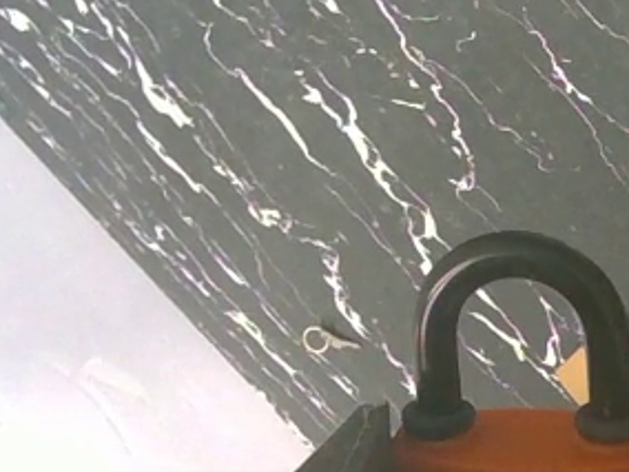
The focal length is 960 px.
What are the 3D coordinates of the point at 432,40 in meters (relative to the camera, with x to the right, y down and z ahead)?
(0.041, -0.066, 0.330)

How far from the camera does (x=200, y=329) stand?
0.763 metres

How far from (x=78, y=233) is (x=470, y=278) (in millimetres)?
714

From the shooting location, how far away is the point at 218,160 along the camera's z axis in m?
0.532

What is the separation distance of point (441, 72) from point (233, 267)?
1.016 feet

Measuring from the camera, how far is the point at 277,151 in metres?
0.475

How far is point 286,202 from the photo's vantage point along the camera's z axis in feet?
1.645

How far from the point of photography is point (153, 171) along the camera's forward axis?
0.624m

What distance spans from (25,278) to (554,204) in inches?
22.61

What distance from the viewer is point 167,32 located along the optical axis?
1.595 ft

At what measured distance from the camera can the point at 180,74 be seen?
50.5 centimetres

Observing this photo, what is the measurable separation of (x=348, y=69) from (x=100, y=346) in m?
0.486

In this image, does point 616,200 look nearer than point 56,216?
Yes

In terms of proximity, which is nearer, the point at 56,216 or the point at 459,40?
the point at 459,40

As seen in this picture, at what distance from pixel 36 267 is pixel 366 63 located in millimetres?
514

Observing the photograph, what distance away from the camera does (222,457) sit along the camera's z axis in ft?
2.606

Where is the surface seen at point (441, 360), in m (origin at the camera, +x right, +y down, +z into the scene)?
(0.020, 0.019, 0.147)

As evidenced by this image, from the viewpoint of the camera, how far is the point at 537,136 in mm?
315

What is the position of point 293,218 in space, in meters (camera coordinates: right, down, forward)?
(-0.008, -0.009, 0.505)

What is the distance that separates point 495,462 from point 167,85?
1.363ft
